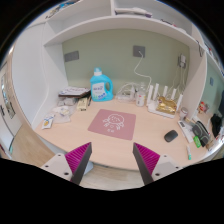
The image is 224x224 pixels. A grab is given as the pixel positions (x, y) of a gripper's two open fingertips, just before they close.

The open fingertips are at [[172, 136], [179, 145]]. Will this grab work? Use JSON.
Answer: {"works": false, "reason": "finger_hits_object"}

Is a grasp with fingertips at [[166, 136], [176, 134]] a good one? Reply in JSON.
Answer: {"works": false, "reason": "too_narrow"}

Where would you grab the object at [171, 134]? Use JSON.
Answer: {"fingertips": [[167, 131], [174, 141]]}

